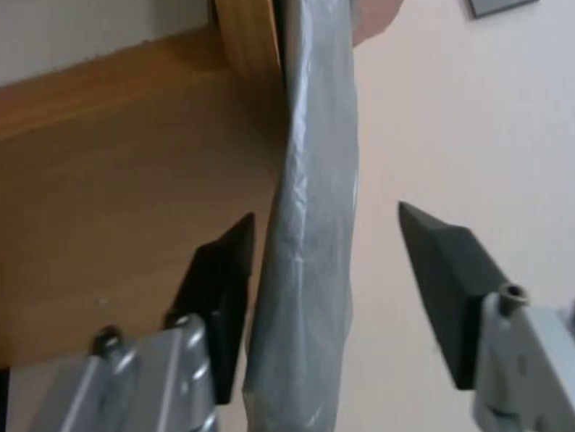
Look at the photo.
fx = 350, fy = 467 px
Seen from the camera, the spot at pixel (73, 105) lies at a depth of 0.093m.
From where the picture was taken, the spot at pixel (19, 309) is about 0.230m away.
Given the spot at pixel (388, 409) and the spot at pixel (40, 265), the farther one from the lens is the spot at pixel (388, 409).
From where the picture was taken, the spot at pixel (397, 120) is about 0.421m away.
Between the spot at pixel (393, 137) and the spot at pixel (19, 309), the distance is 0.371m.
The picture puts the spot at pixel (393, 137) at a depth of 0.418m.
Seen from the camera, the spot at pixel (494, 148) lies at a depth of 0.398m.
